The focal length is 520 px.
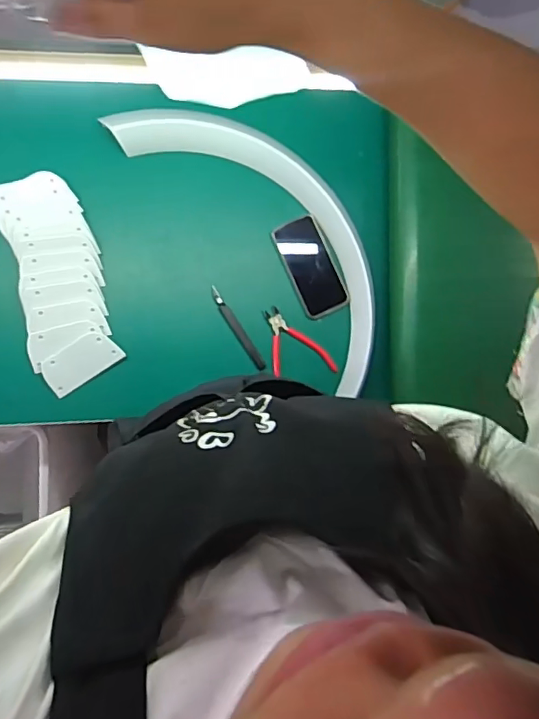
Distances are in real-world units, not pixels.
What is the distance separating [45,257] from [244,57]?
1.891 ft

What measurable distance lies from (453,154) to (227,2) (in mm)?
150

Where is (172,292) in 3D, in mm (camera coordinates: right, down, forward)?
(-161, -112, 849)

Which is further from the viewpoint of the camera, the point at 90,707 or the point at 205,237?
the point at 205,237

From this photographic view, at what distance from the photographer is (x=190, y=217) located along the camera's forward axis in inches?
32.51

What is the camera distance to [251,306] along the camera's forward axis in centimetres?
85.7

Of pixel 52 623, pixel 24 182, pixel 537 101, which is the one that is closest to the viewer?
pixel 52 623

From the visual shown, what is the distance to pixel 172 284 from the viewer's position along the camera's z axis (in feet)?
2.776

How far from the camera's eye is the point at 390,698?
8.3 centimetres

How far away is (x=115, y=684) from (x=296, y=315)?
2.270 ft

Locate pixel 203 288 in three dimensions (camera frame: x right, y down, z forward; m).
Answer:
(-0.109, -0.118, 0.848)

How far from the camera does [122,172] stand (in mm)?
800

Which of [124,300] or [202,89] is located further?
[124,300]

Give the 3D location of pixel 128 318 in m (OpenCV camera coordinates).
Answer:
(-0.234, -0.068, 0.848)

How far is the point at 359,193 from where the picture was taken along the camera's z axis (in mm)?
882

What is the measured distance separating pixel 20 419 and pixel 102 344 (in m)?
0.193

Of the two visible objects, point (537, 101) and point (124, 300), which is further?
point (124, 300)

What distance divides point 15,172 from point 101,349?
30.0cm

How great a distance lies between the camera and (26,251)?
0.767 meters

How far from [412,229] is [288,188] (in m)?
0.208

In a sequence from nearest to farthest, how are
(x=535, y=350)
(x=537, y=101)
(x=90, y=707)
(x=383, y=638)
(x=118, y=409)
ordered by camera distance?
(x=383, y=638), (x=90, y=707), (x=537, y=101), (x=535, y=350), (x=118, y=409)

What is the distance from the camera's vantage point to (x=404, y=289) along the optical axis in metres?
0.846

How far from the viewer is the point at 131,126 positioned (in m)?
0.772
